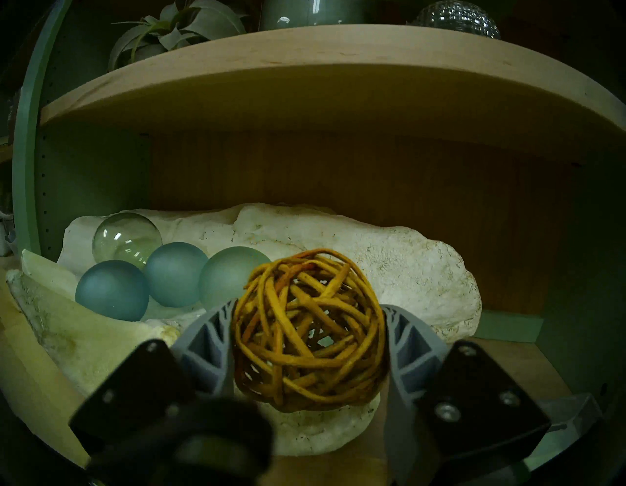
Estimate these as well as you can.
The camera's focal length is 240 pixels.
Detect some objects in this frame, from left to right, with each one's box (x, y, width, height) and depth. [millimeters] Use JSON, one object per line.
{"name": "textured glass ball", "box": [75, 260, 74, 61], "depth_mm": 247}
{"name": "textured glass ball", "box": [92, 212, 70, 57], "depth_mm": 348}
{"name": "air plant", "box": [108, 0, 138, 71], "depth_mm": 204}
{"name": "textured glass ball", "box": [144, 242, 64, 65], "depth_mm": 299}
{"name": "textured glass ball", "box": [199, 246, 72, 65], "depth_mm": 272}
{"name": "green glass jar", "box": [260, 0, 118, 30], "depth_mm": 242}

